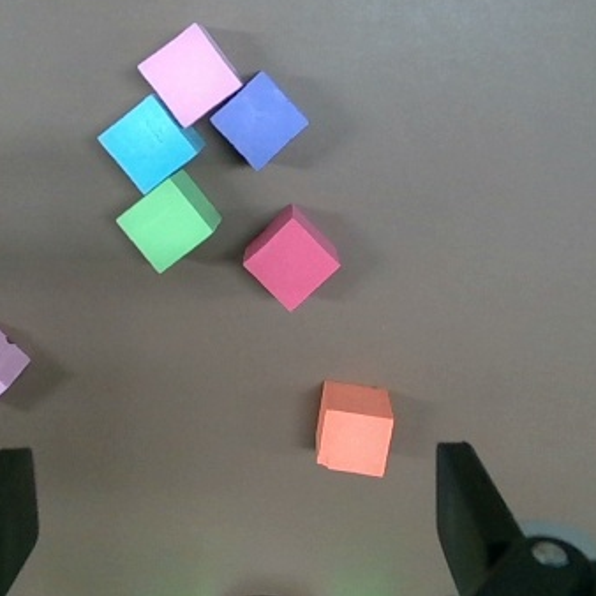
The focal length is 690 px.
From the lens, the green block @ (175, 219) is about 22.6 in away.
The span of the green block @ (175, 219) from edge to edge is 2.8 in.
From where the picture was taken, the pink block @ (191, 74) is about 21.6 in away.
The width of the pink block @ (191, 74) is 2.4 in.
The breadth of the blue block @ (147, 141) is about 2.3 in.
